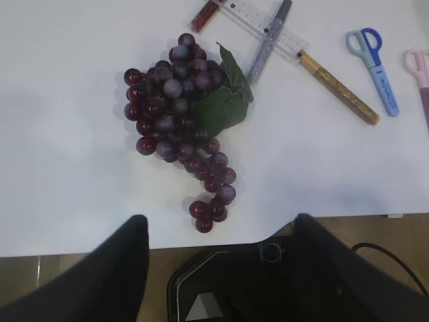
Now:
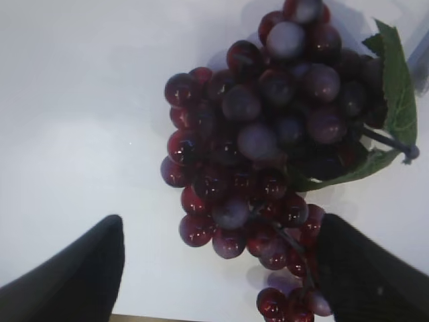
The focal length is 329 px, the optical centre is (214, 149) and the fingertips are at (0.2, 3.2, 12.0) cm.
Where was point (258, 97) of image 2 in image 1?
[171, 71]
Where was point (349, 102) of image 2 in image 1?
[215, 78]
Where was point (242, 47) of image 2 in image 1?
[162, 61]
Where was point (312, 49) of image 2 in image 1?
[193, 56]
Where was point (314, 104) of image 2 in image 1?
[196, 73]
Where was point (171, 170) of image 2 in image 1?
[131, 106]
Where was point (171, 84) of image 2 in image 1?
[128, 72]
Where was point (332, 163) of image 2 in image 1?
[211, 98]
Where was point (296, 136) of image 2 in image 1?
[192, 88]
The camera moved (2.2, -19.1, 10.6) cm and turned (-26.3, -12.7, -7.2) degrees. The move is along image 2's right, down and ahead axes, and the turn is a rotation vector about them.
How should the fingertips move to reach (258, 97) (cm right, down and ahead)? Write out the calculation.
Same point in image 1: (171, 71)
Lens distortion: small
Without the rotation = (171, 71) rotated by (26.3, 12.7, 7.2) degrees = (268, -125)
Shift in y = -125 - 97 = -222 px
Pixels from centre = -125 - 149 = -274 px
Depth = (focal length * move down - pixels from centre * move ahead) / shift = (329 * (-19.1) - (-274) * 10.6) / (-222) = (-6283.9 - (-2904.4)) / (-222) = -3379.5 / (-222) = 15.2 cm
Right of the camera = (x - centre x) * depth / focal length = (258 - 214) * 15.2 / 329 = 2.0 cm
Down from the camera = (y - centre y) * depth / focal length = (97 - 149) * 15.2 / 329 = -2.4 cm
From the fingertips = (right, down, depth) - fingertips = (2.0, -2.4, 15.2) - (0.2, 3.2, 12.0) = (1.8, -5.6, 3.2) cm
Between the fingers? no
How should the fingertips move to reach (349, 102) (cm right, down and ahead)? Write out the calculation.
Same point in image 1: (215, 78)
Lens distortion: small
Without the rotation = (215, 78) rotated by (26.3, 12.7, 7.2) degrees = (323, -113)
Shift in y = -113 - 102 = -215 px
Pixels from centre = -113 - 149 = -262 px
Depth = (focal length * move down - pixels from centre * move ahead) / shift = (329 * (-19.1) - (-262) * 10.6) / (-215) = (-6283.9 - (-2777.2)) / (-215) = -3506.7 / (-215) = 16.3 cm
Right of the camera = (x - centre x) * depth / focal length = (349 - 214) * 16.3 / 329 = 6.7 cm
Down from the camera = (y - centre y) * depth / focal length = (102 - 149) * 16.3 / 329 = -2.3 cm
From the fingertips = (right, down, depth) - fingertips = (6.7, -2.3, 16.3) - (0.2, 3.2, 12.0) = (6.5, -5.5, 4.3) cm
Between the fingers? no
